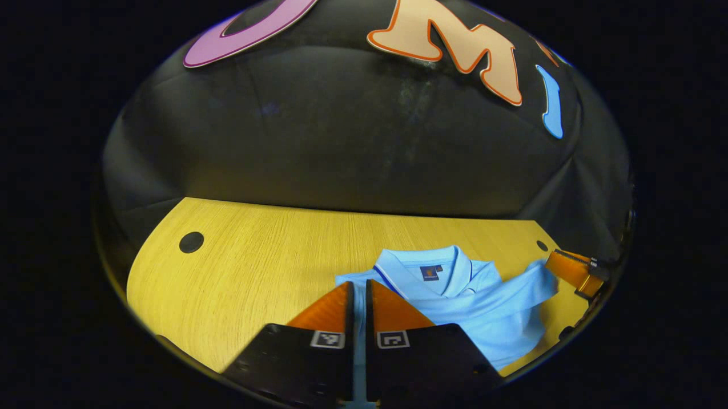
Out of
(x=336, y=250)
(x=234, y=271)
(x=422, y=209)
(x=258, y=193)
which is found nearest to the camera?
(x=234, y=271)

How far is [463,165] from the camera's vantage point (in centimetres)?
29.3

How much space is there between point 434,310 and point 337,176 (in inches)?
10.02

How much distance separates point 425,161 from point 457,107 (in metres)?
0.12

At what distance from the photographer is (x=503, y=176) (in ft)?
1.02

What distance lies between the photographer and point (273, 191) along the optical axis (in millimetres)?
282

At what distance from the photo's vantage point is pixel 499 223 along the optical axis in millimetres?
392

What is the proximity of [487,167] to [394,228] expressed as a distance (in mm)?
232

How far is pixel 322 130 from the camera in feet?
0.76

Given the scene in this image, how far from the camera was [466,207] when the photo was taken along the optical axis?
1.176ft

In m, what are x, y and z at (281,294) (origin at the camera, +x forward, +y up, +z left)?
(0.170, -0.116, 0.095)

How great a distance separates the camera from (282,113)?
202mm

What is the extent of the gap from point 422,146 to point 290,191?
0.23 metres

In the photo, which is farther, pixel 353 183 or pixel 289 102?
pixel 353 183

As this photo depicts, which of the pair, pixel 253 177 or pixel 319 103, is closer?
pixel 319 103

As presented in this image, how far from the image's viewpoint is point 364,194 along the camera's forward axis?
0.31 m

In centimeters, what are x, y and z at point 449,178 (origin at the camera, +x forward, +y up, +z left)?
(31.0, 5.5, -15.9)
